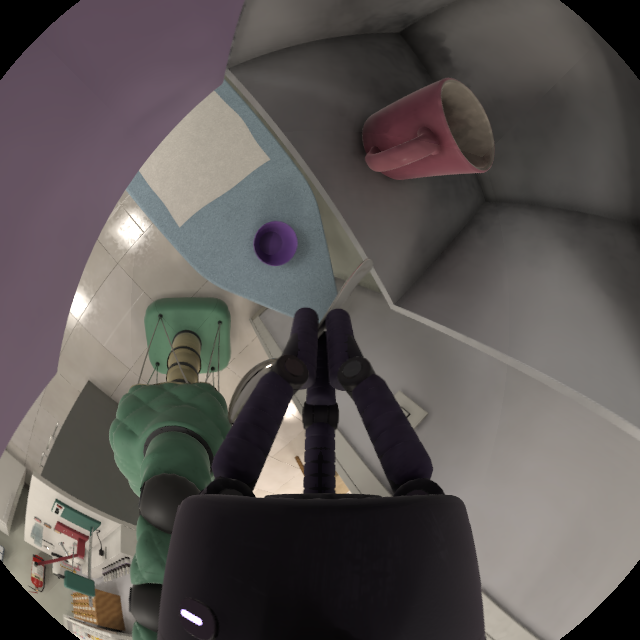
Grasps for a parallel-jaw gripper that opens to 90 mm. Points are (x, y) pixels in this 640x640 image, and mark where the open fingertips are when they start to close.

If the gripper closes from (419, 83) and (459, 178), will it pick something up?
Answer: Yes

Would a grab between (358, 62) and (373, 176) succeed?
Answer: No

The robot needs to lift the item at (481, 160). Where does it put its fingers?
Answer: [[418, 81], [439, 180]]

